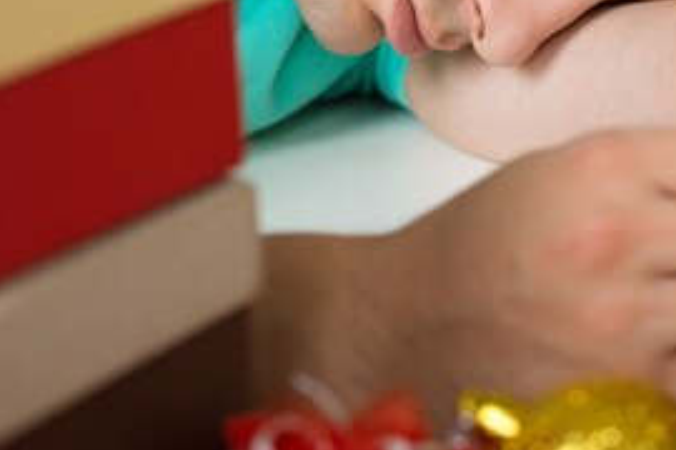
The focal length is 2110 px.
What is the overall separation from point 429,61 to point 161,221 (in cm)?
77

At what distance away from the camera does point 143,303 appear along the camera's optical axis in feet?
2.12

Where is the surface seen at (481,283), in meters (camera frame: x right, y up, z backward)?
(0.06, -0.02, -0.86)

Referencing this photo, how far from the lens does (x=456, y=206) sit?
0.90 metres

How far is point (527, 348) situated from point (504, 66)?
0.53 meters

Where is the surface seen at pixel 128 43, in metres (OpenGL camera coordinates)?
(-0.06, 0.06, -0.64)

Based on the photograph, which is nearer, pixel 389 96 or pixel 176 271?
pixel 176 271

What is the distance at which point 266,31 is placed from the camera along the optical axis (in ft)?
4.88

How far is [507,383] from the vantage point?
860 mm

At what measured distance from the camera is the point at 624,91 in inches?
51.0

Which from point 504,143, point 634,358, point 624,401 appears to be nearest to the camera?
point 624,401

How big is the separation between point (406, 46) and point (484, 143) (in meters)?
0.09

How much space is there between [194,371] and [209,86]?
0.09 m

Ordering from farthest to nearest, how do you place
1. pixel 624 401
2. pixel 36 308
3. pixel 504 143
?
pixel 504 143 > pixel 624 401 > pixel 36 308

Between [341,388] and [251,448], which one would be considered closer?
[251,448]

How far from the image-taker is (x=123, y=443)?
65 cm

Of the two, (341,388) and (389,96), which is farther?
(389,96)

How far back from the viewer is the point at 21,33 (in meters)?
0.59

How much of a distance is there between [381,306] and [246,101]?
53cm

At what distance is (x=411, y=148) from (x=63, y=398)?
2.45 feet

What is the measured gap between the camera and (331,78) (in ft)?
4.83

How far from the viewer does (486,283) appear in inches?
33.9

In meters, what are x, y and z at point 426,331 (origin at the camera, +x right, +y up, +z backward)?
(0.04, -0.04, -0.87)
